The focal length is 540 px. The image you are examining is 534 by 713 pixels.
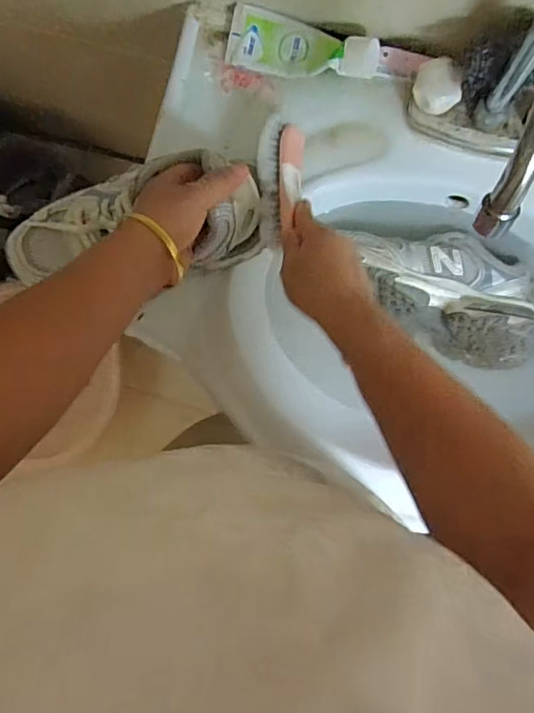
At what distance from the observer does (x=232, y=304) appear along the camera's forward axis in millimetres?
535

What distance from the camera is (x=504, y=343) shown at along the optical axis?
512 millimetres

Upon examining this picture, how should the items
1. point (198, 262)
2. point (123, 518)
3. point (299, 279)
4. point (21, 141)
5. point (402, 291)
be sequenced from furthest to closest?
point (21, 141) > point (402, 291) > point (198, 262) > point (299, 279) > point (123, 518)

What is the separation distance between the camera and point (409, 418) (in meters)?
0.35

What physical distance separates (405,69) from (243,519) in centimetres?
44.8

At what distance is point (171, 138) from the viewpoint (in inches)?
20.89

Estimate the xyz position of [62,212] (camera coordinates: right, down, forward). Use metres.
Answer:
(-0.178, -0.125, 0.474)

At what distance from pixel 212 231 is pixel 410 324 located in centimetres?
22.9

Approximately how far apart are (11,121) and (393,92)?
29.78 inches

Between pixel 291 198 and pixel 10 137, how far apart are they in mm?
753

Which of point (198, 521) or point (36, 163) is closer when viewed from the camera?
point (198, 521)

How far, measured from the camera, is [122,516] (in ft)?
0.68

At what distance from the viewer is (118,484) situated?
0.23m

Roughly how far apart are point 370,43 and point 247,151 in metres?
0.14

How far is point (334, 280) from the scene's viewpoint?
0.39m

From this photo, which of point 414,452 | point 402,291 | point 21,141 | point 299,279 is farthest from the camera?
point 21,141

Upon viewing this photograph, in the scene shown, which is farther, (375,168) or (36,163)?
(36,163)

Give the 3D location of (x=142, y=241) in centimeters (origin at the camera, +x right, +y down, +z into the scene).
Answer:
(-8.8, -8.1, 38.4)

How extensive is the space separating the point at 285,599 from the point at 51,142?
1.04 m

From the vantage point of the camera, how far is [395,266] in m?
0.53

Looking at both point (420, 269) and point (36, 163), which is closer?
point (420, 269)

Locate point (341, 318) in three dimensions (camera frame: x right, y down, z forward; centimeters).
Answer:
(5.2, -2.6, 37.7)

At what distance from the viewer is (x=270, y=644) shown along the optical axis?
0.17 metres
